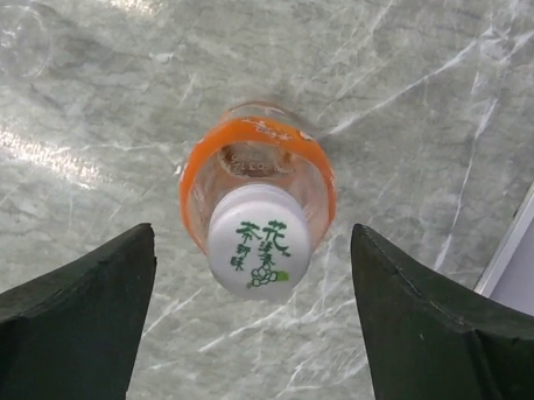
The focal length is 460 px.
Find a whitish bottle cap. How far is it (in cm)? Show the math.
Pixel: (260, 248)
Edges: (252, 299), (268, 185)
Apparent span = √((268 - 252)² + (299 - 185)²) = 115 px
Actual span ≈ 4.0 cm
Distance from the camera = focal length × actual span / apparent span = 460 × 4.0 / 115 = 16.0 cm
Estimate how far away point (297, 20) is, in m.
0.326
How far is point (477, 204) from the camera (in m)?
0.361
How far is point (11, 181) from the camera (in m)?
0.349
